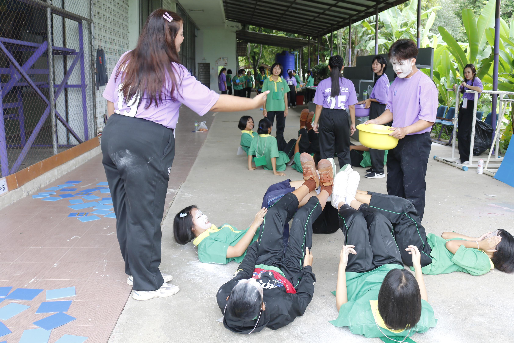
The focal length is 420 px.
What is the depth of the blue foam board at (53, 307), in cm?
259.8
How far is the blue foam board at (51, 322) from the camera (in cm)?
244.7
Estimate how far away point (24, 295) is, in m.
2.715
